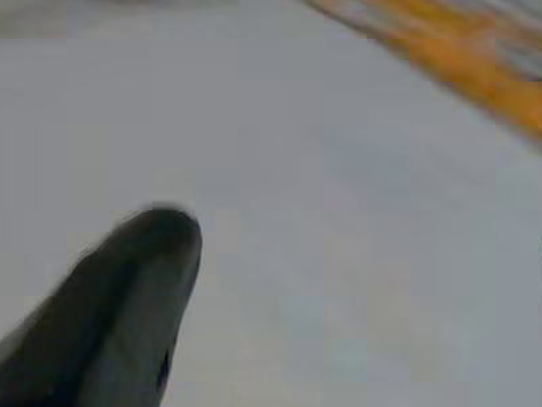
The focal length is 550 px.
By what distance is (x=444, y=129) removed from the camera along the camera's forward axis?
20.17 inches

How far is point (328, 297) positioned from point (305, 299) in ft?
0.05

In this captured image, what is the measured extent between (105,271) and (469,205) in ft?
1.25

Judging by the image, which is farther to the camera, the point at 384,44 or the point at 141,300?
the point at 384,44

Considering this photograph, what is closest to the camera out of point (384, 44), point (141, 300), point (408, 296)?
point (141, 300)

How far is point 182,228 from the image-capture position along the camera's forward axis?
99 millimetres

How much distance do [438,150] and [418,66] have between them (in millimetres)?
189

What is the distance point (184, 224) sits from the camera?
10.1 centimetres

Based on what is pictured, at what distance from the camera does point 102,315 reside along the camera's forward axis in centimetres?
6.7

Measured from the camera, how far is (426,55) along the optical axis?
25.30 inches

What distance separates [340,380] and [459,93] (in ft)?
1.27

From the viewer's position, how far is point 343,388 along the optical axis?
28.9cm

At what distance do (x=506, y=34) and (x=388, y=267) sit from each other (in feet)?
1.57

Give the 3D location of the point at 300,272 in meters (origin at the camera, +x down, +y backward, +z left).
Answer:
(0.046, -0.367, -0.020)

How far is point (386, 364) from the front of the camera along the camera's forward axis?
0.30 m

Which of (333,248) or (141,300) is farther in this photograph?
(333,248)

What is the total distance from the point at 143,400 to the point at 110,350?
0.062 ft

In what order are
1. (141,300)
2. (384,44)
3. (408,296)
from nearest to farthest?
(141,300) → (408,296) → (384,44)

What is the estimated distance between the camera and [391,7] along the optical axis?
2.635 ft

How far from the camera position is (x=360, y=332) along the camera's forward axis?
321mm

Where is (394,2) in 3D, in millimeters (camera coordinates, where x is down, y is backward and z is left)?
(-311, -818, -190)

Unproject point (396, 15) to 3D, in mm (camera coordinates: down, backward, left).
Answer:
(-275, -776, -184)
